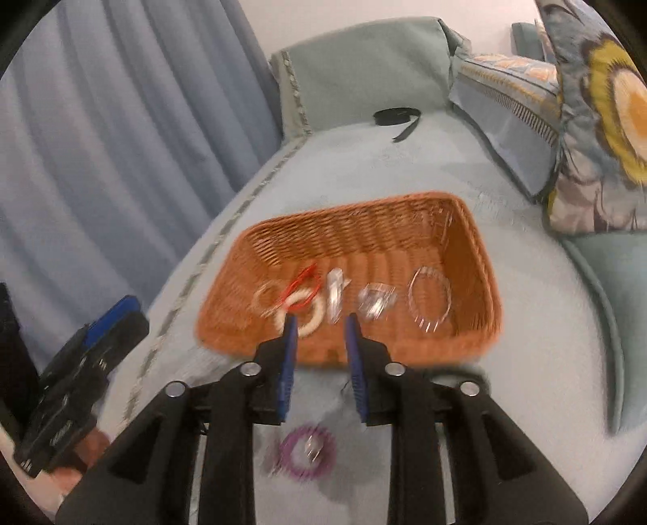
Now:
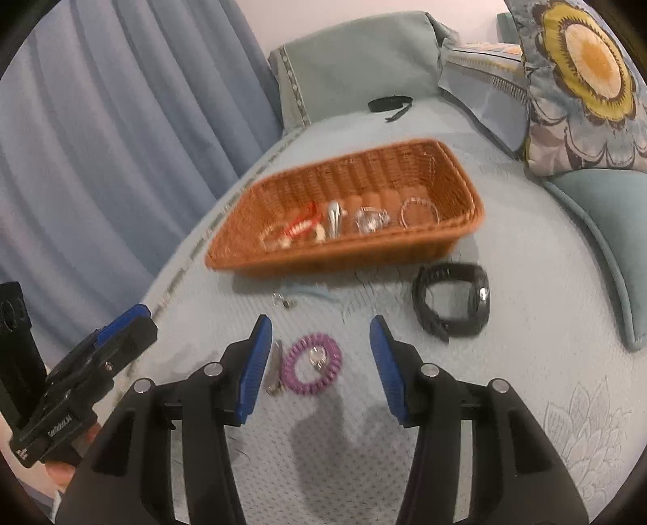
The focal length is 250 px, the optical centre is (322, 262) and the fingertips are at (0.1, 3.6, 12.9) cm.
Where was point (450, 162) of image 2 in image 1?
[469, 233]
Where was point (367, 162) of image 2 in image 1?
[374, 216]
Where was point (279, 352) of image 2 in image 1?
[277, 437]
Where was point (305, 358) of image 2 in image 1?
[301, 446]
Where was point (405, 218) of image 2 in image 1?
[414, 297]
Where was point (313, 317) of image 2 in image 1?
[310, 407]
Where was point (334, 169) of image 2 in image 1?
[336, 220]
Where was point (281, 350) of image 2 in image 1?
[278, 436]
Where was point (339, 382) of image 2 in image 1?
[332, 474]
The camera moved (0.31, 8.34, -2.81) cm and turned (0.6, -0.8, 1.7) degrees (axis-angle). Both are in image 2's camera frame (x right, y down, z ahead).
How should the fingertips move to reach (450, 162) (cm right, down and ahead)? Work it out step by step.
Match in image 1: (469, 233)
Lens distortion: too large to triangulate
Depth by eye ≈ 22.5 cm
Right of the camera ≈ 13.6 cm
Down from the camera ≈ -10.6 cm
From the fingertips = (right, down, depth) − fingertips = (13.6, -10.6, 22.5) − (0.1, 3.6, 12.9) = (13.5, -14.2, 9.6) cm
Between the fingers? no
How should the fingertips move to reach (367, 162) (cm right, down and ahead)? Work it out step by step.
Match in image 1: (374, 216)
Lens distortion: too large to triangulate
Depth by eye ≈ 32.0 cm
Right of the camera ≈ 6.2 cm
Down from the camera ≈ -13.7 cm
From the fingertips = (right, down, depth) − fingertips = (6.2, -13.7, 32.0) − (0.1, 3.6, 12.9) = (6.1, -17.3, 19.1) cm
Between the fingers? no
